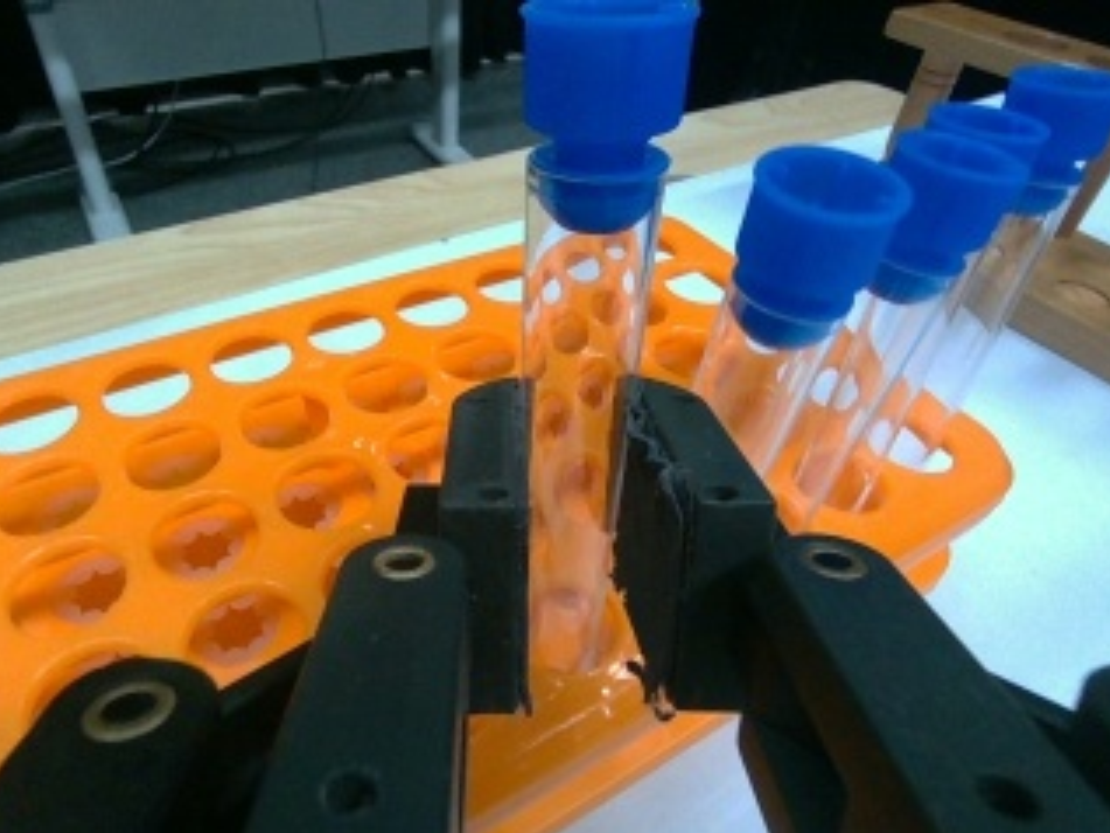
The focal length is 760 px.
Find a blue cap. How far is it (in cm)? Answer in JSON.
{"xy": [828, 201], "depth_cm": 8.2}
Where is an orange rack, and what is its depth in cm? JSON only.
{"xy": [106, 509], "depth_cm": 13.6}
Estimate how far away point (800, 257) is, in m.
0.078
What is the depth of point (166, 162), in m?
1.693
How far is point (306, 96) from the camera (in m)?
2.003
